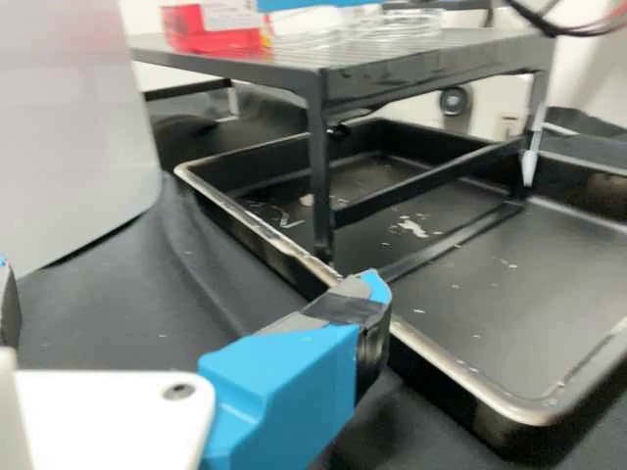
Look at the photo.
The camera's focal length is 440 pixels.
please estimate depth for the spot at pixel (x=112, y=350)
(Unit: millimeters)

268

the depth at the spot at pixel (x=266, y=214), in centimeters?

41.9

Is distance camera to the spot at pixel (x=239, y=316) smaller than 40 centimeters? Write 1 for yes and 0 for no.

1

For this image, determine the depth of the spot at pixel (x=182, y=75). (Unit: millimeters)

734

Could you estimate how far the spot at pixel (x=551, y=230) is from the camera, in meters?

0.362

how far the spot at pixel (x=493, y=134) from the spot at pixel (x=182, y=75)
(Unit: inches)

19.7

